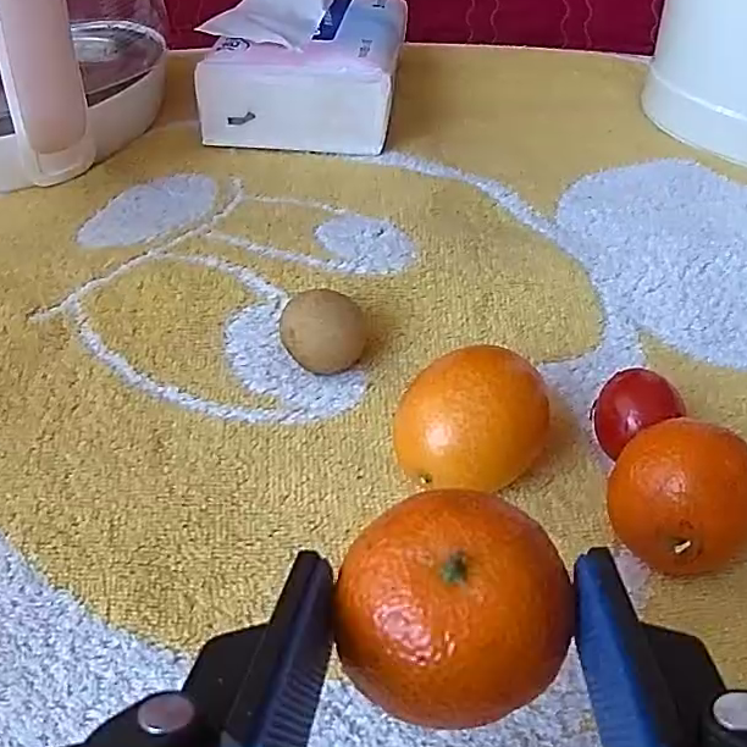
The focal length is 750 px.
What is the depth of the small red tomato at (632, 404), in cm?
21.7
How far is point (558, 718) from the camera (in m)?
0.156
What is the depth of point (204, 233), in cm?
28.0
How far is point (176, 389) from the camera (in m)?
0.223
